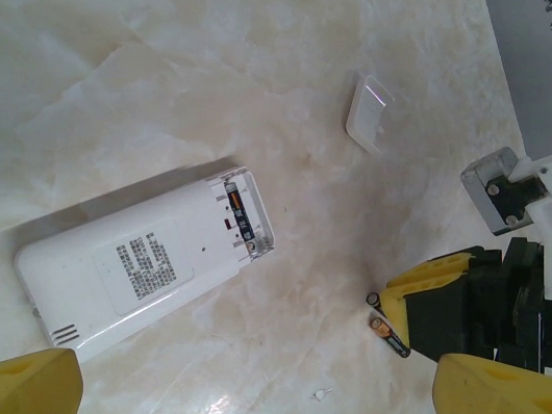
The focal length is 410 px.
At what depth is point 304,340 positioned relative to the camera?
0.258 m

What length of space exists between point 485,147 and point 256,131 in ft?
1.049

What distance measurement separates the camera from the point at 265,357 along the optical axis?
237 millimetres

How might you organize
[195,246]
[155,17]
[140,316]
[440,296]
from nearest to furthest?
1. [140,316]
2. [195,246]
3. [155,17]
4. [440,296]

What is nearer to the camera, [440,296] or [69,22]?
[69,22]

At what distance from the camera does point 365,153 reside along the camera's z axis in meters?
0.323

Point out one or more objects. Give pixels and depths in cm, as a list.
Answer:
- small white battery cover [370, 110]: 33.4 cm
- white remote control [142, 261]: 18.0 cm

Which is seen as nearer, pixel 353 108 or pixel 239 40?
pixel 239 40

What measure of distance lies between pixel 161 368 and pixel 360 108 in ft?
0.778

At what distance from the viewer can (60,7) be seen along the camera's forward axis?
0.189 metres

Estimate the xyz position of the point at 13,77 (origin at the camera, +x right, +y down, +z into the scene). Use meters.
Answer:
(-0.114, -0.056, 0.172)

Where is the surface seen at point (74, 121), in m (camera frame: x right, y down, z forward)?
(-0.094, -0.040, 0.186)

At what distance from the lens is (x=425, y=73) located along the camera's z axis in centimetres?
39.8

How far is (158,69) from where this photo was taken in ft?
0.715

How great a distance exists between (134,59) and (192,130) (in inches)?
1.81

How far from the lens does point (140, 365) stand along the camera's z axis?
0.190 meters

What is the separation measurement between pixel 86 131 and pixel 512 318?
0.802 feet

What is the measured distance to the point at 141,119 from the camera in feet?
0.681
